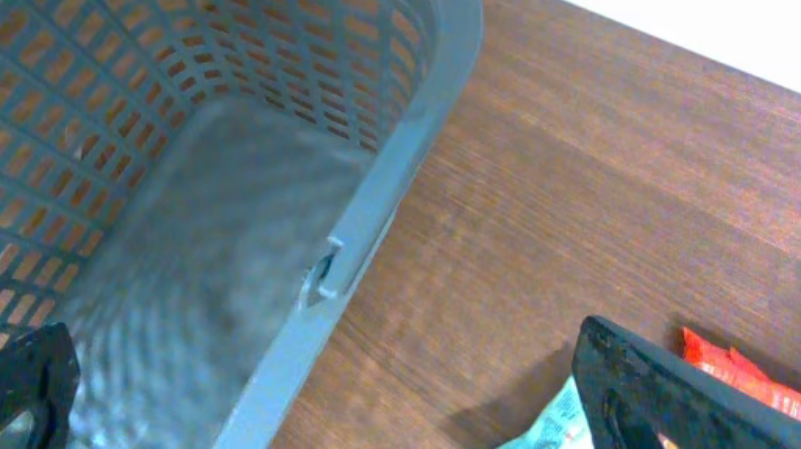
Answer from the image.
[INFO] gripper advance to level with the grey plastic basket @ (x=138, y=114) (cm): 37.0
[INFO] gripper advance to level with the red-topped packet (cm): 21.5
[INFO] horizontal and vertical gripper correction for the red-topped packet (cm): right 30.5; down 23.5
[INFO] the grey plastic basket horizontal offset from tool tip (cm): left 17.8
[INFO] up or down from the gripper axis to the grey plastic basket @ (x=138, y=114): down
